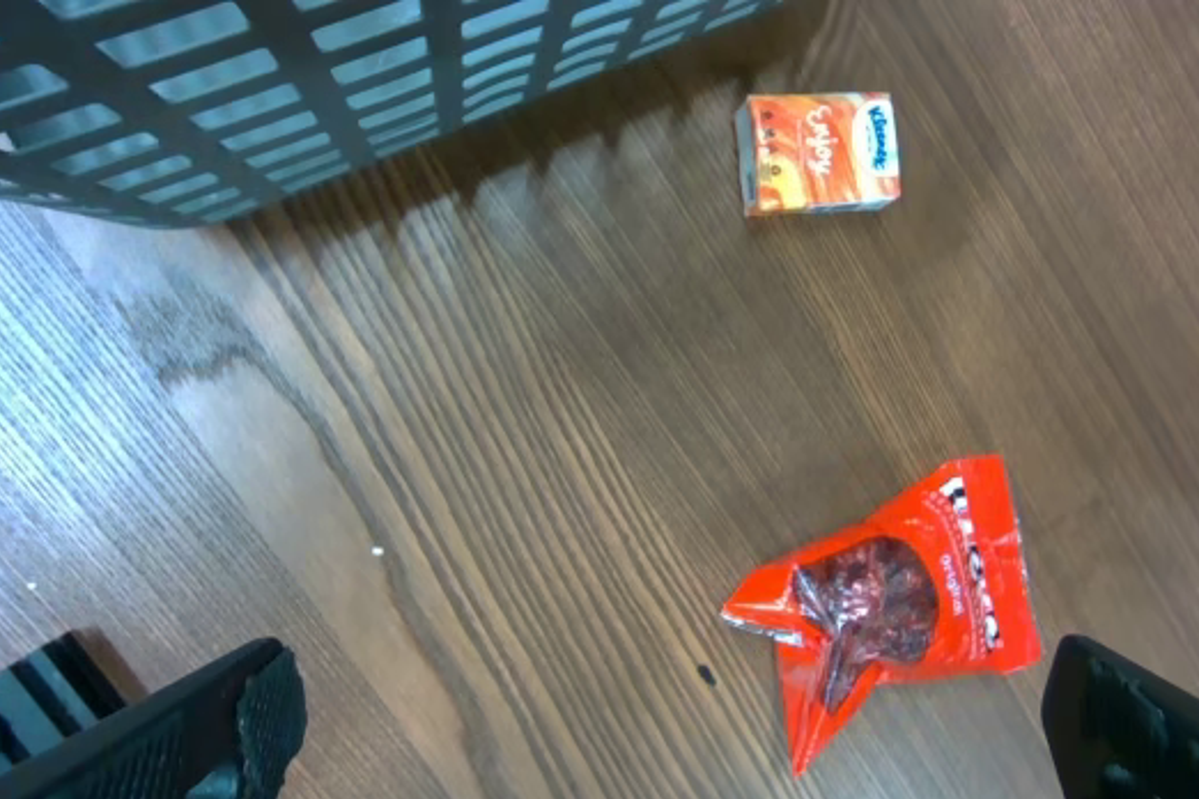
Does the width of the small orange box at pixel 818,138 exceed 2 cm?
Yes
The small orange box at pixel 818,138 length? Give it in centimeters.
Probably 7.7 cm.
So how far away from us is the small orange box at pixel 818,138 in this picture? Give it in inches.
The camera is 13.6 in from the small orange box at pixel 818,138.
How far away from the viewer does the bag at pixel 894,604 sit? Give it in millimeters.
Approximately 340 mm.
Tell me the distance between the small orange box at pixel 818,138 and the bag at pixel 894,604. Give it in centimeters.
I get 21.8 cm.
